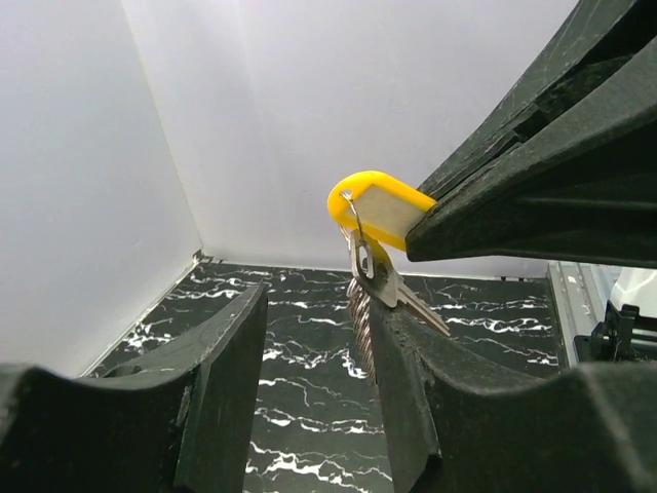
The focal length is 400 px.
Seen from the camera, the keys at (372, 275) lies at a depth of 12.6 cm.
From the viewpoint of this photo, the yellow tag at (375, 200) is 12.0 cm away.
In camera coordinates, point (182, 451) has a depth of 6.4 cm.
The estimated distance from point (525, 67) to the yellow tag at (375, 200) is 55.6 cm.
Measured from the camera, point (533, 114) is 10.7 cm away.
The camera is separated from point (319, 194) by 77.6 cm.
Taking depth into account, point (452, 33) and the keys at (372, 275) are 55.5 cm apart.
